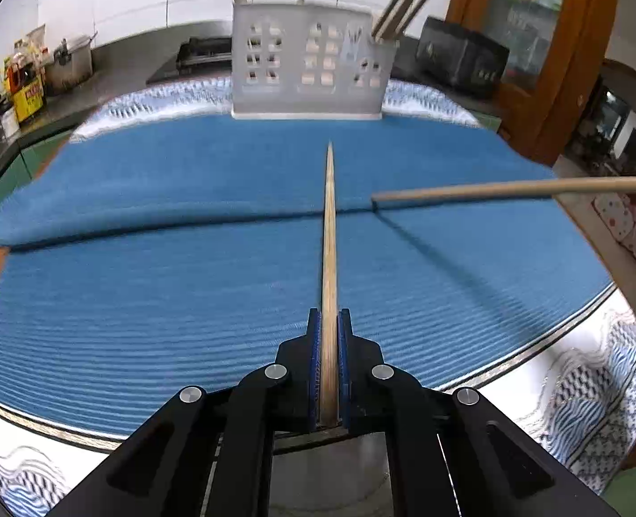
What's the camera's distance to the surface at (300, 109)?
11.4 in

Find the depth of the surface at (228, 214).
7.3 in

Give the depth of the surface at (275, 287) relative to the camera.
6.4 in

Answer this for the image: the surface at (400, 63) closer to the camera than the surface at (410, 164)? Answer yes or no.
no

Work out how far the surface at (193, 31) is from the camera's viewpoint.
26.6 in

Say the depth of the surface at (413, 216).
8.4 in

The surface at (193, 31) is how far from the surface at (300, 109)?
34.5 in

